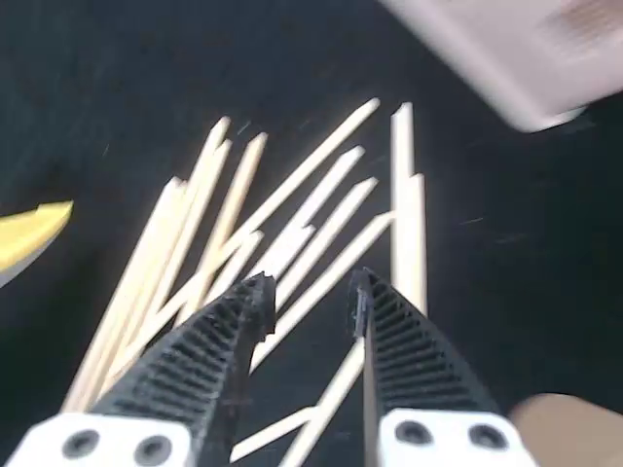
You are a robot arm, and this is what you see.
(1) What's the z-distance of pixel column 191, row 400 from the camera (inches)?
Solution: Close to 3.4 in.
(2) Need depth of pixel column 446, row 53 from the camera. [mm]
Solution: Roughly 232 mm.
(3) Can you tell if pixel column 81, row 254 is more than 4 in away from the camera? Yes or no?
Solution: yes
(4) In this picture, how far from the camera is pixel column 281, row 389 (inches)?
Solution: I'd say 9.1 in.
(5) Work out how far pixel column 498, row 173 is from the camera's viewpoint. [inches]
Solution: 9.2 in from the camera.
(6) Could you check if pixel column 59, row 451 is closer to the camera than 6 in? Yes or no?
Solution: yes
